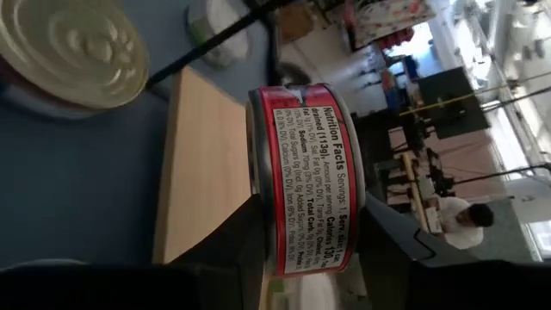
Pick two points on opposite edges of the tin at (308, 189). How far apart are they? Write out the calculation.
Physical size: about 6.9 cm
Edge pixels: (297, 87), (317, 272)
Apparent size = sqrt((317 - 297)^2 + (272 - 87)^2) = 186 px
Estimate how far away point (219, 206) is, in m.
0.227
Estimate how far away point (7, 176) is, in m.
0.155
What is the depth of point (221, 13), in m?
0.329
